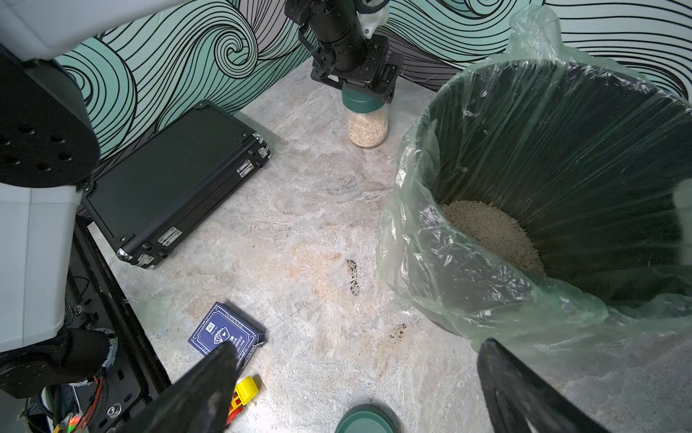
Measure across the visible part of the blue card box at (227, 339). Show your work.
Physical size ~ 9.3 cm
Edge pixels: (201, 320), (251, 356)
Apparent size = sqrt((251 - 201)**2 + (356 - 320)**2) = 62 px
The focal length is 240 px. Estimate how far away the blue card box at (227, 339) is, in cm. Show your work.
Distance = focal length * physical size / apparent size = 240 * 9.3 / 62 = 36.0 cm
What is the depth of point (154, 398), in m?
0.332
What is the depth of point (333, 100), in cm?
58.7
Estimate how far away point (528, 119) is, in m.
0.244
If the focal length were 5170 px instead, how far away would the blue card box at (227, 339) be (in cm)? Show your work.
Distance = focal length * physical size / apparent size = 5170 * 9.3 / 62 = 775.5 cm
